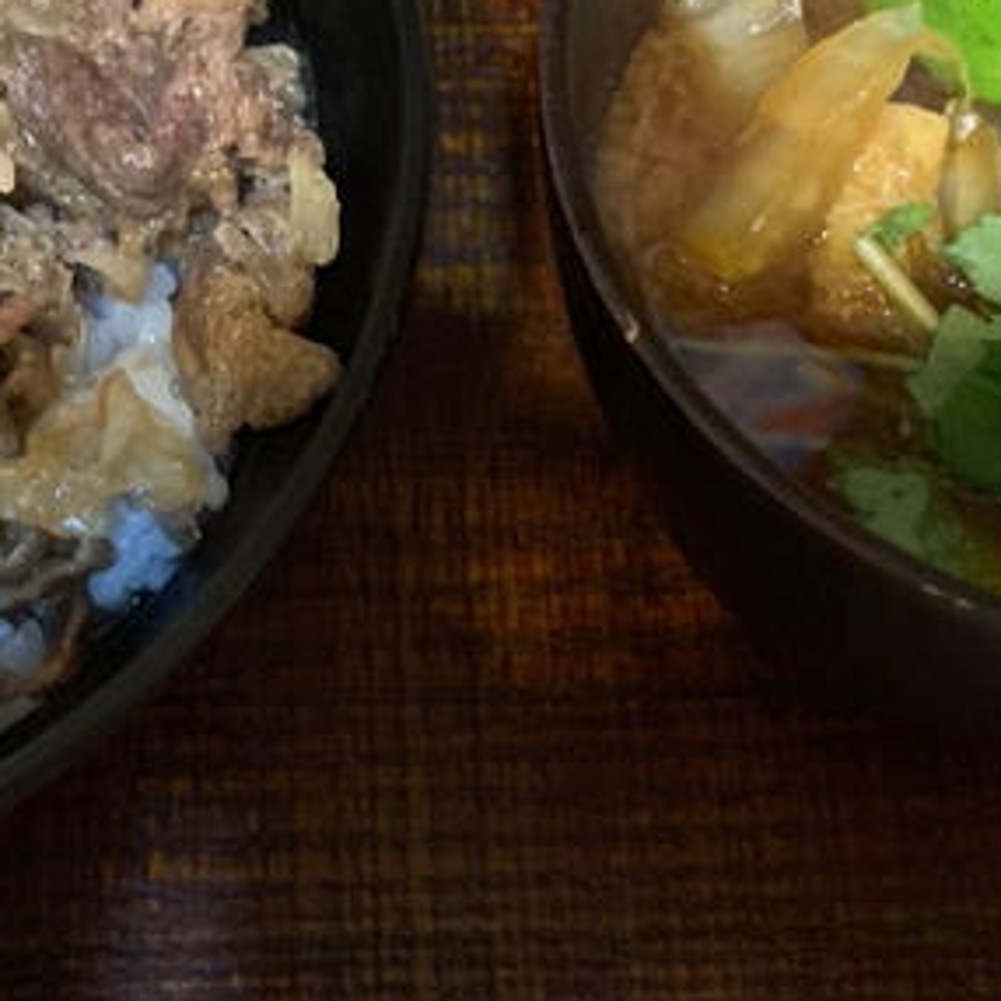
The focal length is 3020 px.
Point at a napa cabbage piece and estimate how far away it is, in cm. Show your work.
Location: (799, 148)
Edges: (708, 271), (908, 5)
Span in pixels = sqrt((908 - 708)^2 + (271 - 5)^2) = 333 px
Real span ≈ 4.0 cm
Depth = focal length * real span / span in pixels = 3020 * 4.0 / 333 = 36.3 cm
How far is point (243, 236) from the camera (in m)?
0.38
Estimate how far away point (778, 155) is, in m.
0.36
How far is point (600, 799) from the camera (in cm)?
37.4
